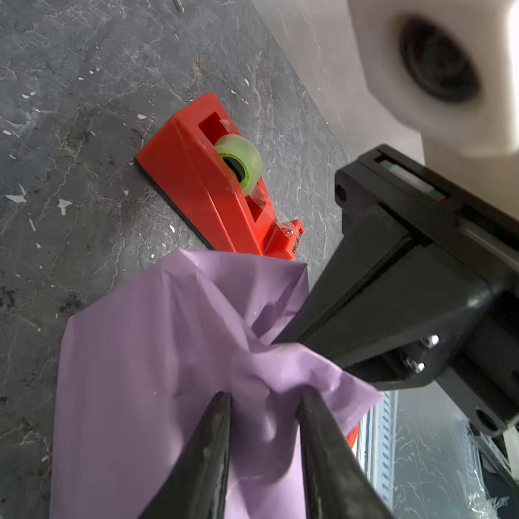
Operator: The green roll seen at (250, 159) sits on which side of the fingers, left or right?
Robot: Left.
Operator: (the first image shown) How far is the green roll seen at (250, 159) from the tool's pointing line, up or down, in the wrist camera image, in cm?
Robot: Up by 4.1 cm.
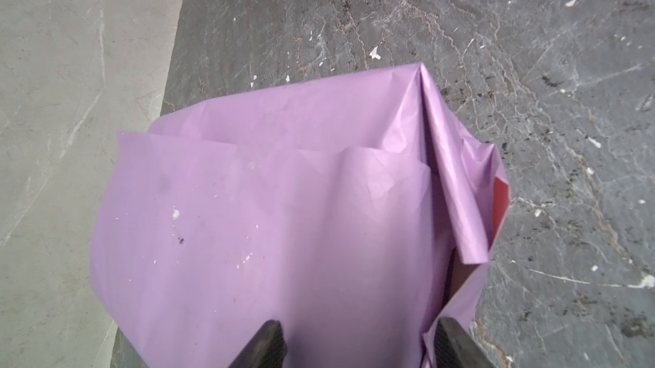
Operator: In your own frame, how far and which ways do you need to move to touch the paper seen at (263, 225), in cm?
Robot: Left by 3.7 cm, up by 2.4 cm, forward by 3.0 cm.
